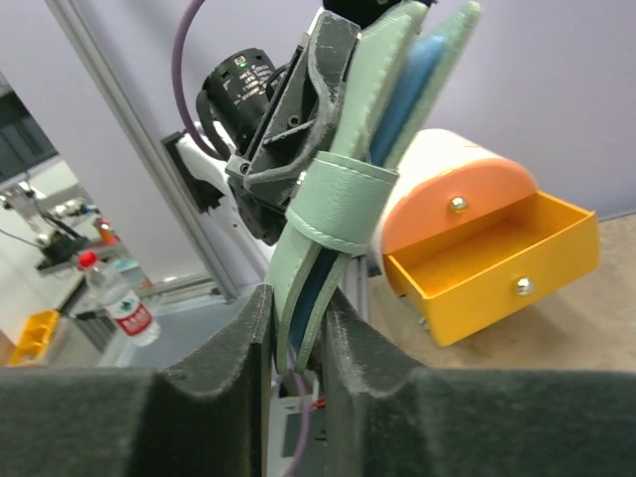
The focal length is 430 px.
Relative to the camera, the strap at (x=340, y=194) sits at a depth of 10.3 centimetres.
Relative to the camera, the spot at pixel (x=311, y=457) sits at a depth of 55.9 centimetres.
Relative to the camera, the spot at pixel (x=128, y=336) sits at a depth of 87.5 centimetres.
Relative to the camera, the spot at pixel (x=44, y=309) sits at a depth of 296.6 centimetres.
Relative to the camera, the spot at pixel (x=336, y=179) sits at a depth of 10.4 centimetres.
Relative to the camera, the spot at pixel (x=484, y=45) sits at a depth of 65.3 centimetres.
